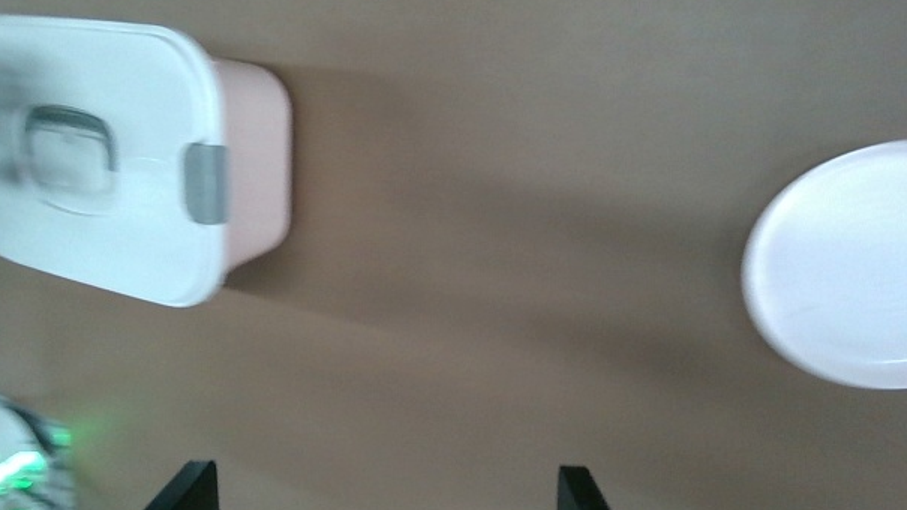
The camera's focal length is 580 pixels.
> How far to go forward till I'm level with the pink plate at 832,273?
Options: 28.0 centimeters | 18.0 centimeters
28.0 centimeters
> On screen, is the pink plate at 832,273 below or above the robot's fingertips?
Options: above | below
above
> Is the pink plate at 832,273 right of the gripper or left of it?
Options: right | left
right
